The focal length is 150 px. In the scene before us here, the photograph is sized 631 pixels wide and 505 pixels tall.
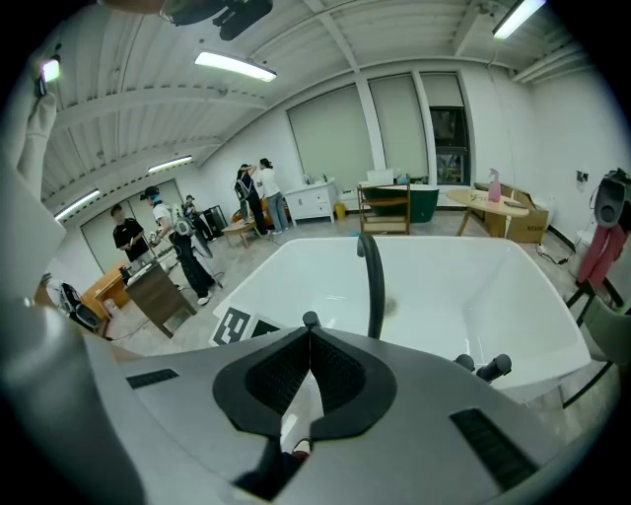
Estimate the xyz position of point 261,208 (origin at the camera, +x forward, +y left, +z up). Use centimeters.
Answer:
(296.7, 109.5, 94.9)

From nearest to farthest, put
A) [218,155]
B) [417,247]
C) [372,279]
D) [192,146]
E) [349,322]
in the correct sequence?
[372,279] → [417,247] → [349,322] → [192,146] → [218,155]

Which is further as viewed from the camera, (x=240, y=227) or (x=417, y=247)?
(x=240, y=227)

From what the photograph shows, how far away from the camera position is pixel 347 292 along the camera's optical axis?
99.7 cm

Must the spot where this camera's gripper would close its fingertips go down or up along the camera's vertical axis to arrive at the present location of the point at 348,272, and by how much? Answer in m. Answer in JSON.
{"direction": "down", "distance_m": 0.071}

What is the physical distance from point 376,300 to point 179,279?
359.2cm

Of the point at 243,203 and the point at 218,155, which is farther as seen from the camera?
the point at 218,155

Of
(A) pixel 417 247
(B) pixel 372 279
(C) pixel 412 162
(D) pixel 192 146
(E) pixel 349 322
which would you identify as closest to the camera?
(B) pixel 372 279

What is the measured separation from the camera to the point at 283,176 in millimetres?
3221

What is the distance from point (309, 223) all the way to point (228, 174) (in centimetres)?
301.5

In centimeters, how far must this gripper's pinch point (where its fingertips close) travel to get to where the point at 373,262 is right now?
13.8

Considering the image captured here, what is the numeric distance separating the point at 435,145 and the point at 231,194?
5.169 metres

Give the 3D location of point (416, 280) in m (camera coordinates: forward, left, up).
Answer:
(0.762, -0.596, -0.156)

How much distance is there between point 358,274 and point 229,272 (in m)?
2.003

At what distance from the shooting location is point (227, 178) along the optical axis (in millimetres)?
3816

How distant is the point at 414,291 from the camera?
0.777 metres

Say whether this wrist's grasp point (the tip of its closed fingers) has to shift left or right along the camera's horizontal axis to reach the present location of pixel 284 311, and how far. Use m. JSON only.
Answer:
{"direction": "left", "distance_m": 0.175}

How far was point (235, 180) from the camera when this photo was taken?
12.307 feet

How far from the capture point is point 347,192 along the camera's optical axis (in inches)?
115.82

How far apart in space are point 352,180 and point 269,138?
2107 millimetres

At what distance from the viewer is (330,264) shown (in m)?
0.999

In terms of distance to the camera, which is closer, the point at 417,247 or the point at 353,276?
the point at 417,247

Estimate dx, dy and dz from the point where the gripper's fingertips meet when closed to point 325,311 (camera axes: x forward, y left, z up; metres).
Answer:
(0.889, -0.089, -0.346)

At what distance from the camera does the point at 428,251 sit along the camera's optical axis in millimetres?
697

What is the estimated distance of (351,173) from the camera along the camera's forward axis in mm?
2724

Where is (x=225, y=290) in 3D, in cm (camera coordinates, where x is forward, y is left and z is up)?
(174.1, 114.8, -47.6)

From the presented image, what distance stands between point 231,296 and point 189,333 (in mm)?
1232
